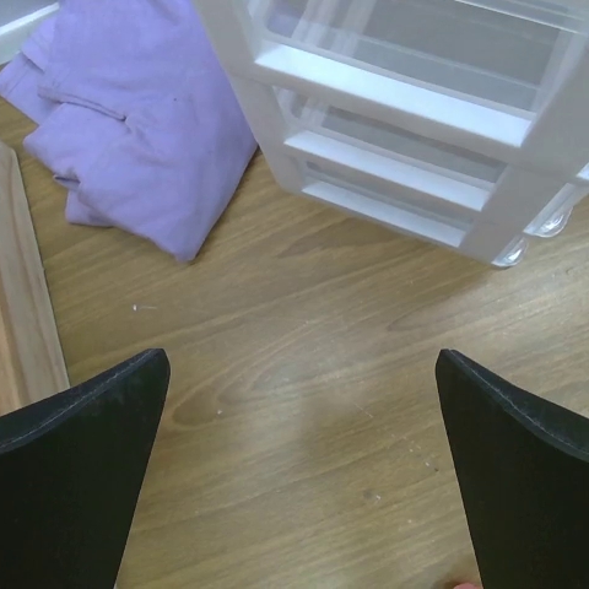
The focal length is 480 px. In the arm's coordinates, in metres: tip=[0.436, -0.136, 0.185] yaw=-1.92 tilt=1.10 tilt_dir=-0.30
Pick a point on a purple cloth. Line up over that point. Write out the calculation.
Purple cloth: at (144, 135)
Where the gripper would land: (337, 385)
Gap right in the picture ≈ -0.119 m
Gap up in the picture ≈ 0.156 m
Picture right, in the arm's axes = (cos(yaw), sin(yaw)) = (cos(-1.92), sin(-1.92)) = (-0.342, -0.940)
Picture up, in the arm's axes = (-sin(yaw), cos(yaw)) = (0.940, -0.342)
Move = gap right × picture right + gap up × picture up = -0.119 × (-0.342, -0.940) + 0.156 × (0.940, -0.342) = (0.187, 0.059) m
New position = tip + move = (0.436, -0.136) + (0.187, 0.059) = (0.623, -0.077) m
Length of the move = √(0.187² + 0.059²) = 0.196 m
Lined up before the move (within 0.02 m)? 0.196 ≥ 0.02, so no
